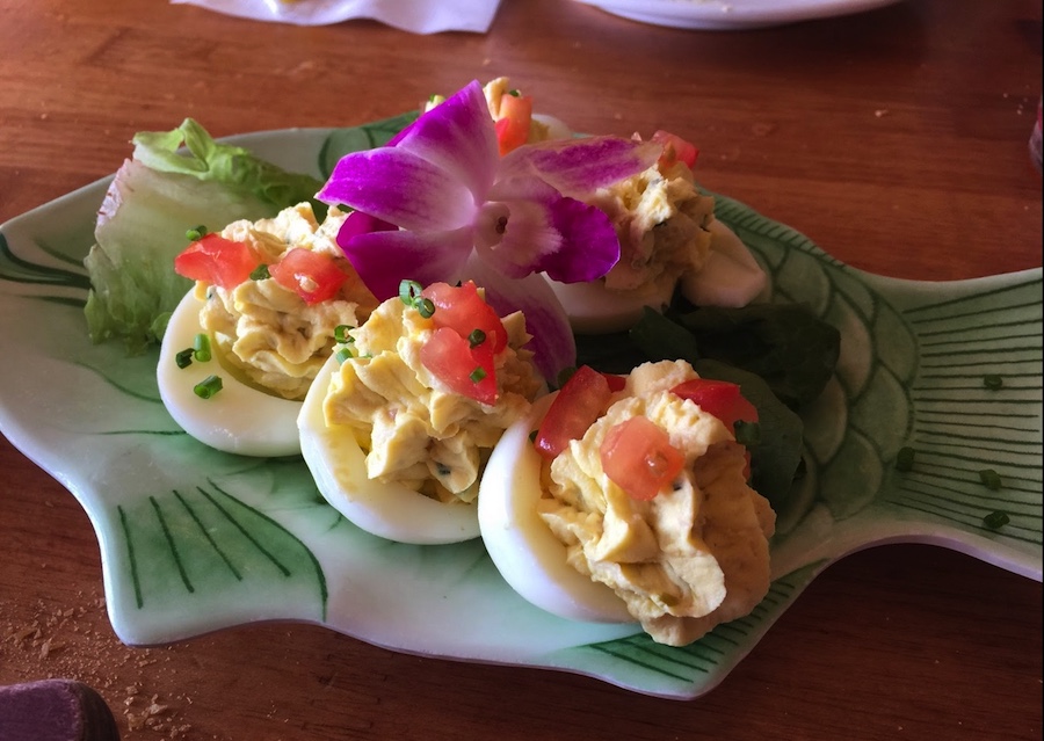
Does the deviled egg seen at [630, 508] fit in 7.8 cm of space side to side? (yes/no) Yes.
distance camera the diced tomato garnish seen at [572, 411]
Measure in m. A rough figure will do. About 0.22 m.
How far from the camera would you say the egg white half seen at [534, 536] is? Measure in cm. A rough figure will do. About 21 cm.
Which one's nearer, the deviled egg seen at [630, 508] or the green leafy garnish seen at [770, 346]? The deviled egg.
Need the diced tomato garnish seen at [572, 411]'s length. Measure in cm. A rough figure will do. About 2 cm.
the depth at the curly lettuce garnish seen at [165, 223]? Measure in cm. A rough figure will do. About 27 cm.
